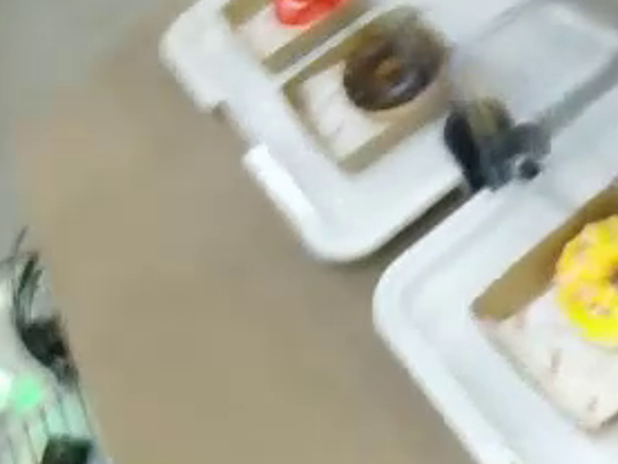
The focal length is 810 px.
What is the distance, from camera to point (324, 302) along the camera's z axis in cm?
63.1

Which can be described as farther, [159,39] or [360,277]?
[159,39]

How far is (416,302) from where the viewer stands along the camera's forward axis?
572 mm

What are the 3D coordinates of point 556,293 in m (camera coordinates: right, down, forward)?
(0.168, 0.040, 0.531)

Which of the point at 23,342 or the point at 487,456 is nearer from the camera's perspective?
the point at 487,456

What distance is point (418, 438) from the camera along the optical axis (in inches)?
20.94

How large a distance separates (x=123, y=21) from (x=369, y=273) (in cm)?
237.9

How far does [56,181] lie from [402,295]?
50.2 cm

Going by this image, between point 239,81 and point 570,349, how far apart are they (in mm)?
464

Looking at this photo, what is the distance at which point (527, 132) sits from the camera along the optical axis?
0.554 meters

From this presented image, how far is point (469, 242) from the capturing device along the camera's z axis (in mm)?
575

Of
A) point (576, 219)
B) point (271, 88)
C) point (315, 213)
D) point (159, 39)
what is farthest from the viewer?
point (159, 39)

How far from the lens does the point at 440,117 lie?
665 mm

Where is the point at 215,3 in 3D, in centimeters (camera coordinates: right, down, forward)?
(-10.8, -26.5, 91.0)

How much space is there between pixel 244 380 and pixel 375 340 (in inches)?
4.47

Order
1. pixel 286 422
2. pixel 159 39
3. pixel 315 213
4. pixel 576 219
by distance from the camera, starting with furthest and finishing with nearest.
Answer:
1. pixel 159 39
2. pixel 315 213
3. pixel 286 422
4. pixel 576 219

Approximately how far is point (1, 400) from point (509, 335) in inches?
26.47

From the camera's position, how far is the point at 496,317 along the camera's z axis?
53.6cm

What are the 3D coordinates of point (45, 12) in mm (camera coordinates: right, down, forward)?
(-1107, -942, 3226)

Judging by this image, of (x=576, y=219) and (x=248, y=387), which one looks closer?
(x=576, y=219)

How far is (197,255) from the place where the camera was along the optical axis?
73.0 centimetres

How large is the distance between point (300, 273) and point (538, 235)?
0.658 feet

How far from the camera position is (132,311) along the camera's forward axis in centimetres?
73.3
